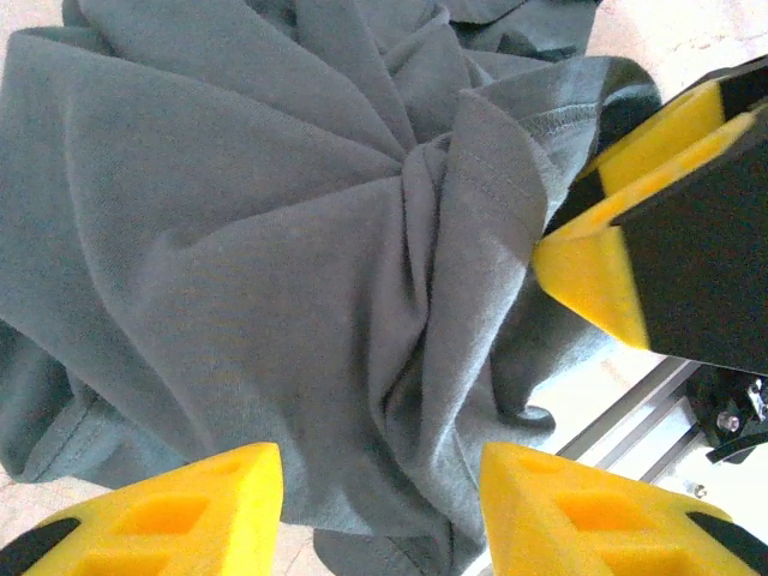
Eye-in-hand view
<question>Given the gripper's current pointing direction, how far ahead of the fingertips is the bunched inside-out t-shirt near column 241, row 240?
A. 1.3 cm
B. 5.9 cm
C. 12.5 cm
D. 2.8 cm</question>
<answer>B.</answer>
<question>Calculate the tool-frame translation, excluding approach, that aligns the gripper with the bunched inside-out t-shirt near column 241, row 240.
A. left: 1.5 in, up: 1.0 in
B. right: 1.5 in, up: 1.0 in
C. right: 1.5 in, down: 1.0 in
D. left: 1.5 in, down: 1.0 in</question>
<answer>A.</answer>
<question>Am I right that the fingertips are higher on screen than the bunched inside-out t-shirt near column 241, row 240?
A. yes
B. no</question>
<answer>B.</answer>
